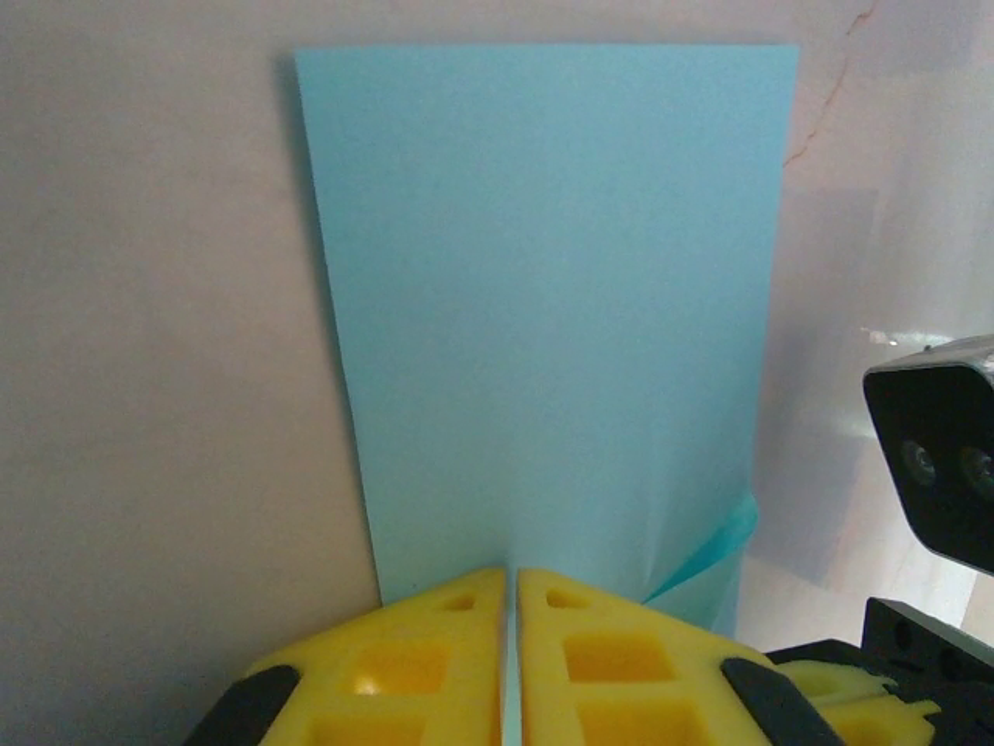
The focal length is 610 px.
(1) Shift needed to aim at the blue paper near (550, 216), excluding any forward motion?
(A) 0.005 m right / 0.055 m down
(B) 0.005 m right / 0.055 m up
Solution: B
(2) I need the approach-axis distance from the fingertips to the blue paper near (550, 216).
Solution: 0.013 m
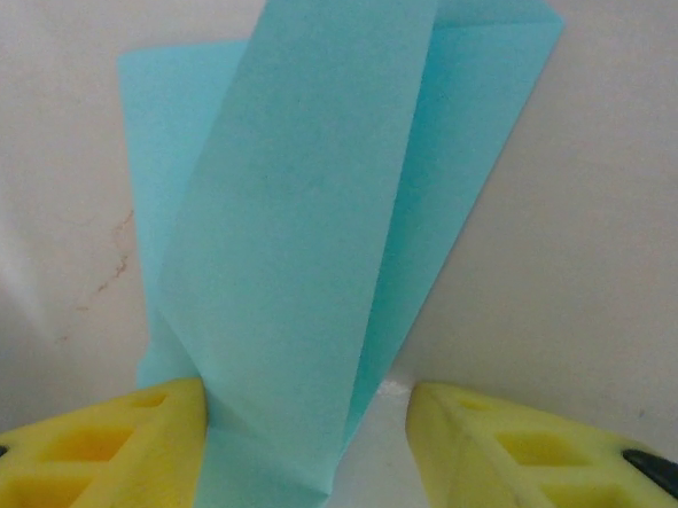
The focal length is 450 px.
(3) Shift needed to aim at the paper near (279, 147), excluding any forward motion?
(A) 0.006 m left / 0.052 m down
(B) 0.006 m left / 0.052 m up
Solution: B
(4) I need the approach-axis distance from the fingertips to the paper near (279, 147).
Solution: 0.008 m
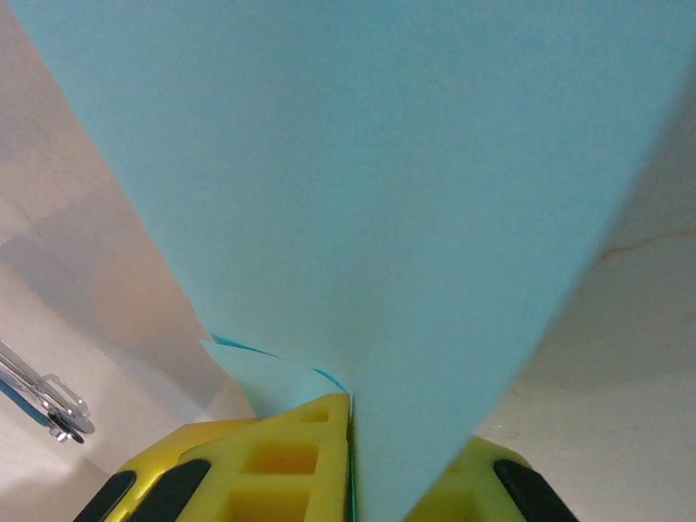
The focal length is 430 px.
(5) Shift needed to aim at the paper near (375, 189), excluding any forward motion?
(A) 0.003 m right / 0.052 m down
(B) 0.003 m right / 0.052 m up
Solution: B
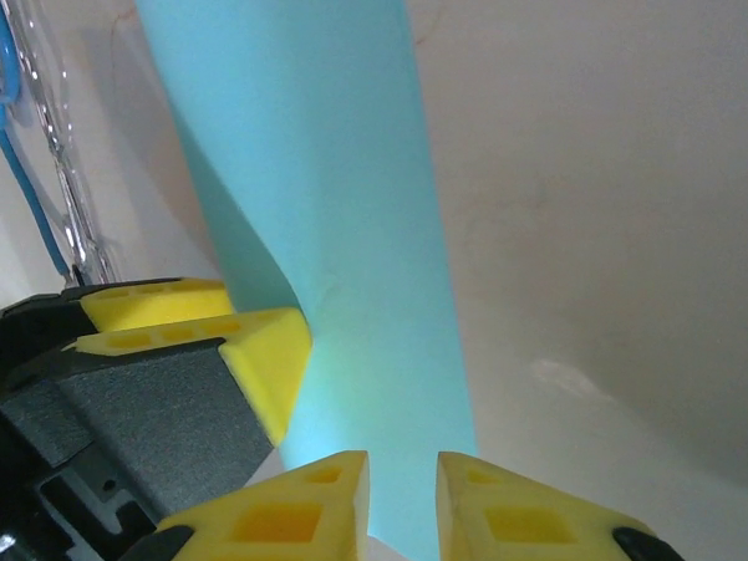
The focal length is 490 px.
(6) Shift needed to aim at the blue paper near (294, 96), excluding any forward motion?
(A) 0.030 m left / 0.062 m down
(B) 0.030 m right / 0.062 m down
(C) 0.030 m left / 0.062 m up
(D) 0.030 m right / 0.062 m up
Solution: C
